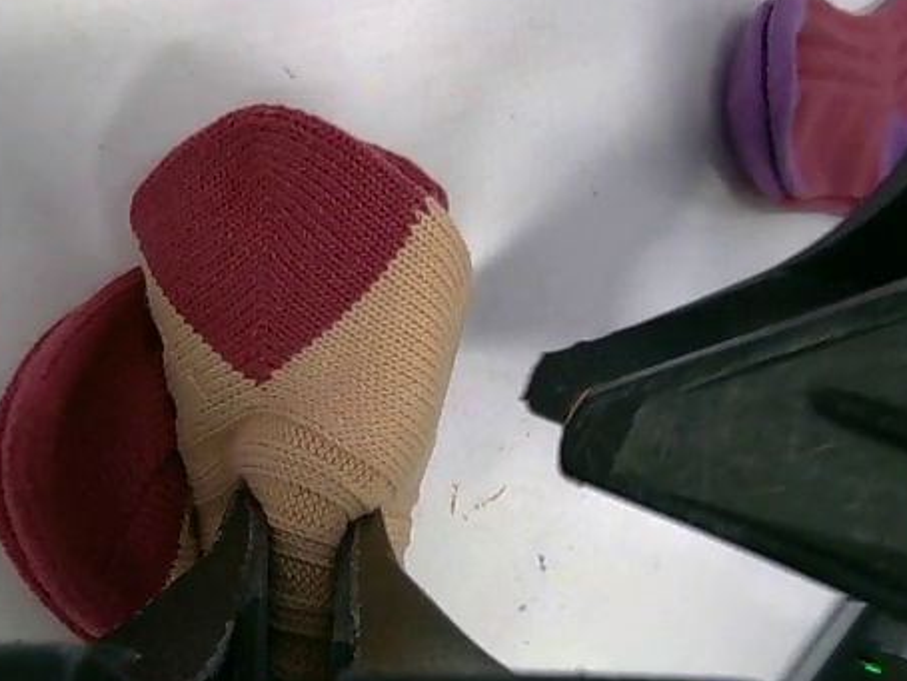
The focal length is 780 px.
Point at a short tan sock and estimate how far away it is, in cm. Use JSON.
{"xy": [306, 260], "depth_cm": 12.4}
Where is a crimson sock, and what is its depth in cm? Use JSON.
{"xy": [84, 474], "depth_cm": 14.3}
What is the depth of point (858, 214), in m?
0.180
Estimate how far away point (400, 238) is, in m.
0.124
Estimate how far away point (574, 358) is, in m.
0.187
